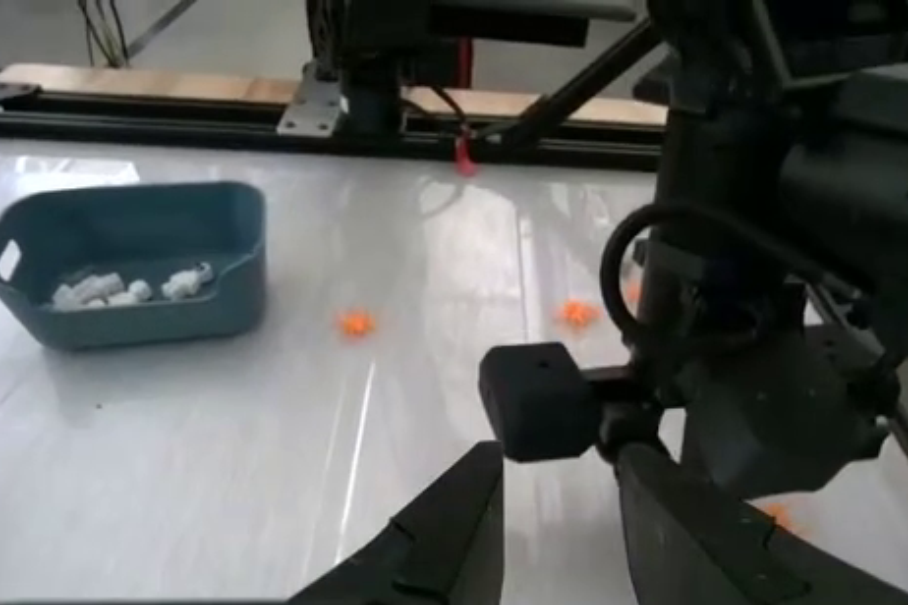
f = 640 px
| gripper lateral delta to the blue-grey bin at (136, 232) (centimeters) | 26.9 left |
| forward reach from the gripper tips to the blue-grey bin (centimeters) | 34.5 |
